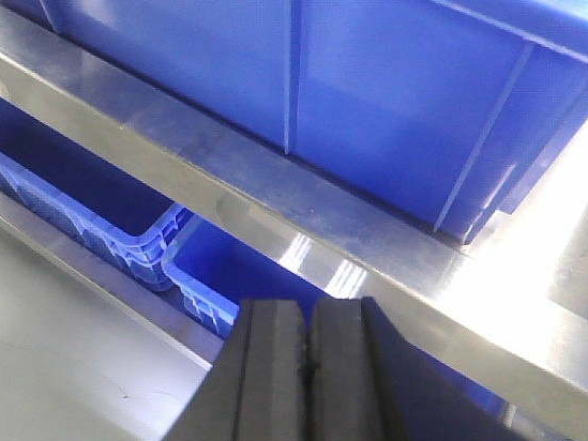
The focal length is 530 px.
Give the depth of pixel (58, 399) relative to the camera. 43.3 in
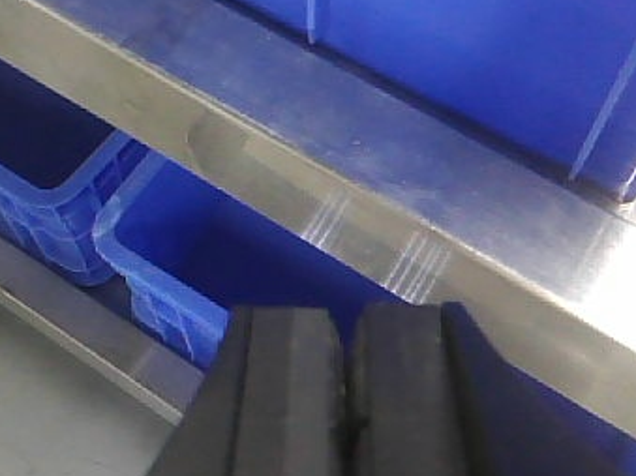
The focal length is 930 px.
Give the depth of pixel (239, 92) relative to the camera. 11.9 in
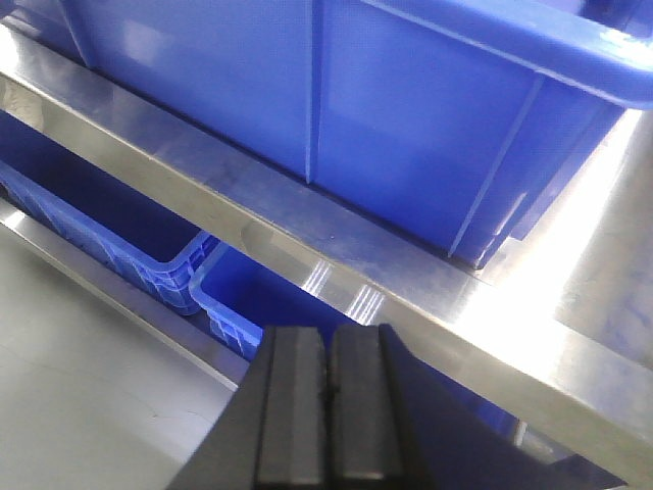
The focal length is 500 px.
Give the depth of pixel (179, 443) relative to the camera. 41.5 in
